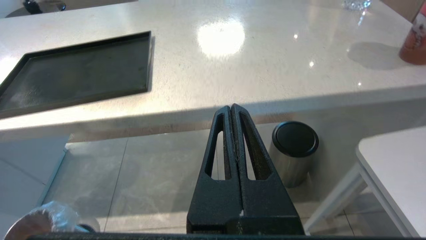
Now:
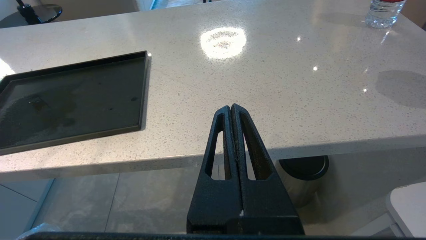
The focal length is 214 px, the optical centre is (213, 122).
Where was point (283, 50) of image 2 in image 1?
[271, 28]
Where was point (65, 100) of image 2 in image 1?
[80, 71]
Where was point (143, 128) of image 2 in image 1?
[149, 90]
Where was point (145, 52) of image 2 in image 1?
[149, 32]
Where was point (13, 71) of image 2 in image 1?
[31, 50]
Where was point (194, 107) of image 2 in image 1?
[193, 73]
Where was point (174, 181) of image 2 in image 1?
[174, 165]
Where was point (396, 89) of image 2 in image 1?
[364, 56]
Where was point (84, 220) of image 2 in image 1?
[89, 201]
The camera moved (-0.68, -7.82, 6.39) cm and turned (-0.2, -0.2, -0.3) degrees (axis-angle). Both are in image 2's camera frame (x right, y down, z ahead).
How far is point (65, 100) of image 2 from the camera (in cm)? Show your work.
Match in image 1: (80, 71)
Lens distortion: small
Without the rotation = (80, 71) rotated by (0.2, 0.2, 0.3) degrees = (81, 70)
Disparity in y = 70 - 100 = -30 px
Pixels from centre = 70 - 122 = -52 px
Depth = (focal length * move down - pixels from centre * move ahead) / disparity = (214 * (-7.82) - (-52) * 6.39) / (-30) = (-1673.48 - (-332.28)) / (-30) = -1341.2 / (-30) = 44.7 cm
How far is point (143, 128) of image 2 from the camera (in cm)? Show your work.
Match in image 1: (149, 90)
Lens distortion: small
Without the rotation = (149, 90) rotated by (0.2, 0.2, 0.3) degrees = (150, 89)
Disparity in y = 89 - 128 = -39 px
Pixels from centre = 89 - 122 = -33 px
Depth = (focal length * move down - pixels from centre * move ahead) / disparity = (214 * (-7.82) - (-33) * 6.39) / (-39) = (-1673.48 - (-210.87)) / (-39) = -1462.61 / (-39) = 37.5 cm
